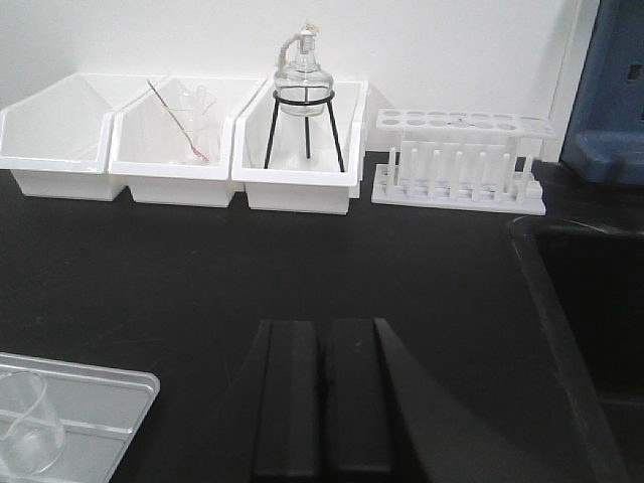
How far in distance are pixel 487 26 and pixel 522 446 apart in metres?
0.548

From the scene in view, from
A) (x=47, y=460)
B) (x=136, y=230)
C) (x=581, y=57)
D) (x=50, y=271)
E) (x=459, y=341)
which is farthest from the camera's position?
(x=581, y=57)

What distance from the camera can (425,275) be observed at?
0.528 m

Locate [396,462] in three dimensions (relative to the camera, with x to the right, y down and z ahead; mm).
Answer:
(11, 36, 76)

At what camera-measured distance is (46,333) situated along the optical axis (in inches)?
18.11

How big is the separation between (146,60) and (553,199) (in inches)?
24.92

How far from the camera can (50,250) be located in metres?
0.577

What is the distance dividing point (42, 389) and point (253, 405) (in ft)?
1.290

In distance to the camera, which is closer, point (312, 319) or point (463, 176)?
point (312, 319)

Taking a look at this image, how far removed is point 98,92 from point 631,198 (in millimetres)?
796

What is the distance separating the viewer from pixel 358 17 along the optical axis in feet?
2.309

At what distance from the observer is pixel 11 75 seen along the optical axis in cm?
82.9

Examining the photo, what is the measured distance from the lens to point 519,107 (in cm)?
73.9

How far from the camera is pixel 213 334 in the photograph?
0.456 meters

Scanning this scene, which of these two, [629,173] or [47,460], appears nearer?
[47,460]

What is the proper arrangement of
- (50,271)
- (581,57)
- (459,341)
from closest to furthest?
1. (459,341)
2. (50,271)
3. (581,57)

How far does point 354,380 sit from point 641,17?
72.6cm

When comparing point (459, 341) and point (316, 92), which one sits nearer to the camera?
point (459, 341)

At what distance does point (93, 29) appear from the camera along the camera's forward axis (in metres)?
0.768

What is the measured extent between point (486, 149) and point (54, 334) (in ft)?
1.711

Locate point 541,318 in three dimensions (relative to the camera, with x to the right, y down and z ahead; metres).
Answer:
(0.207, 0.088, 0.472)

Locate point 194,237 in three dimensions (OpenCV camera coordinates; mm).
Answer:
(-151, 15, 591)

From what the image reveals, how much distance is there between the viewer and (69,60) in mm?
801
